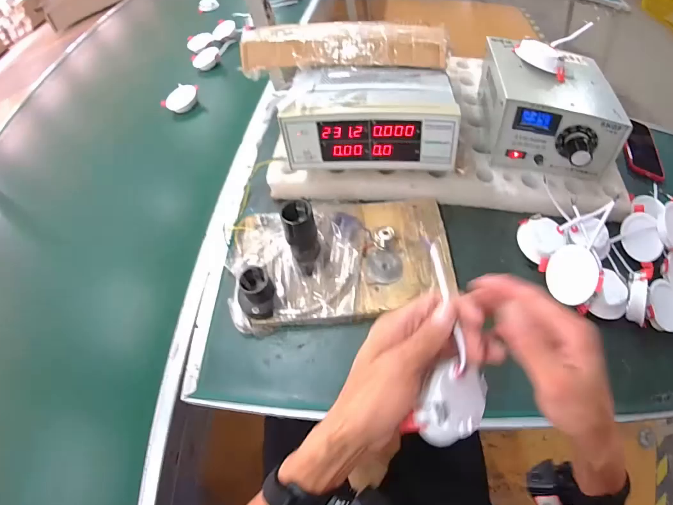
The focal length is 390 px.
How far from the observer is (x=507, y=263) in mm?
487

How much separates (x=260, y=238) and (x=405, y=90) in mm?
266

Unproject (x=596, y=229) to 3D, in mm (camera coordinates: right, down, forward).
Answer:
(346, -41, 441)

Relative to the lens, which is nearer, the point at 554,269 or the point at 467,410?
the point at 467,410

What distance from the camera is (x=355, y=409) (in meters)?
0.250

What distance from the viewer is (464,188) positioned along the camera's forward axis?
1.697 feet

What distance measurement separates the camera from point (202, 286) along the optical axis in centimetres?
52.7

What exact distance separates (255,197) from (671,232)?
24.61 inches

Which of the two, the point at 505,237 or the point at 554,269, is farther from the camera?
the point at 505,237

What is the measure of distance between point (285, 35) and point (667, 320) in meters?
0.662

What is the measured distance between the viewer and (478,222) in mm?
530

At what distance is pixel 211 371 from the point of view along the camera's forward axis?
44.9 centimetres

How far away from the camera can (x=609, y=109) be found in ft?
1.336

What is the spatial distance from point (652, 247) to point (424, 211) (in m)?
0.351

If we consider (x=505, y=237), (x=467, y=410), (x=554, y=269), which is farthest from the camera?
(x=505, y=237)

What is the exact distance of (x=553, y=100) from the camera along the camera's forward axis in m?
0.420

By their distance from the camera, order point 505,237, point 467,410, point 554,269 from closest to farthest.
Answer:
point 467,410
point 554,269
point 505,237

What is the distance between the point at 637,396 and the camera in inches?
14.36

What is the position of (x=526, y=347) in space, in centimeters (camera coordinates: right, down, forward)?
(13.0, 6.2, 23.9)

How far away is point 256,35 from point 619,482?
68.9 cm

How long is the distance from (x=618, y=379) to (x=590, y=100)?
1.193 feet

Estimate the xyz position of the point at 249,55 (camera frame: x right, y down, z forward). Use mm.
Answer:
(-127, -298, 527)
